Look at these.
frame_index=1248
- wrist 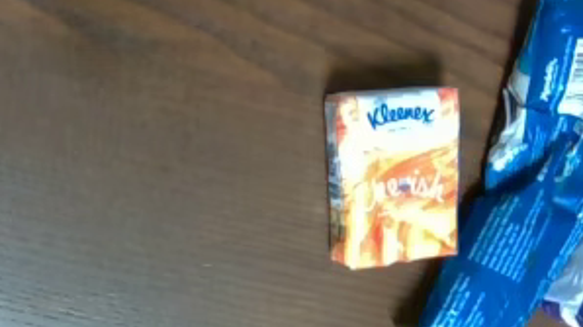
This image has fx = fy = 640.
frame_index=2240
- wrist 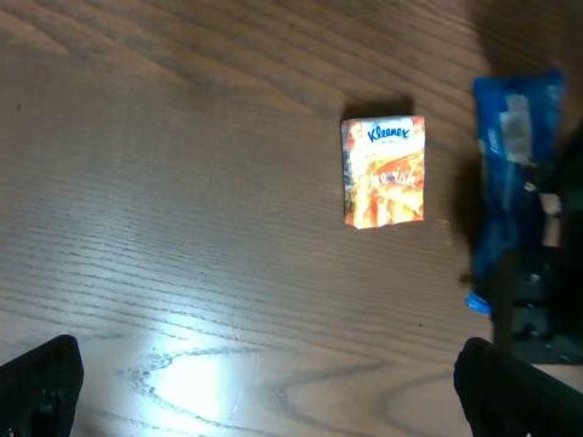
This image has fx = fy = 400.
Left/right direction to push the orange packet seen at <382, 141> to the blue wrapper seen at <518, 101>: right.
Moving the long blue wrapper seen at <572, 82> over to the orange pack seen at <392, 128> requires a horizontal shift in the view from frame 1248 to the left.
